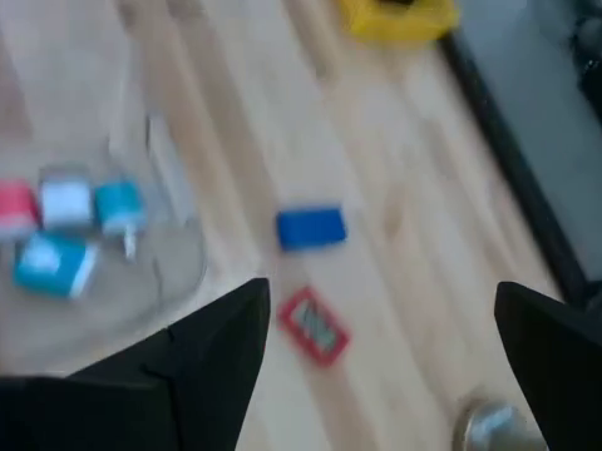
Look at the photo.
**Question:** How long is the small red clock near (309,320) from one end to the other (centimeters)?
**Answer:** 6.2 centimeters

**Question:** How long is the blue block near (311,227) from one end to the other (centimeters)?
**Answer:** 6.4 centimeters

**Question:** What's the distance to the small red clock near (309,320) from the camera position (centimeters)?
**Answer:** 34.3 centimeters

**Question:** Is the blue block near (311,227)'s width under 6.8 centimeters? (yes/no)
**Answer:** yes

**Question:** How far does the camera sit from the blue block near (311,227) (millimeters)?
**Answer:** 369 millimeters

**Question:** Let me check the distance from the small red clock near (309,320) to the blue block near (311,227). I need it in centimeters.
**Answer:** 8.2 centimeters

